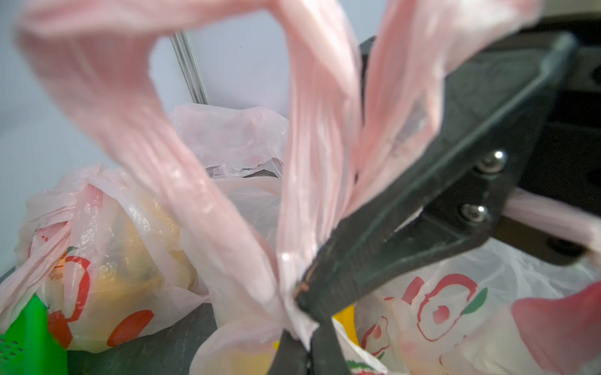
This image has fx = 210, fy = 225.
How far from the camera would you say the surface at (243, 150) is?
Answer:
0.549m
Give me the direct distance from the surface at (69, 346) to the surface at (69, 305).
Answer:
0.048m
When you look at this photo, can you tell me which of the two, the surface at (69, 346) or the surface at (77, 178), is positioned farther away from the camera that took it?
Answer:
The surface at (77, 178)
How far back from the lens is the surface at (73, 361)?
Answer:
0.272m
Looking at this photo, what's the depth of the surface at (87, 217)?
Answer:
0.258m
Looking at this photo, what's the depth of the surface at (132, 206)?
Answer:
0.253m
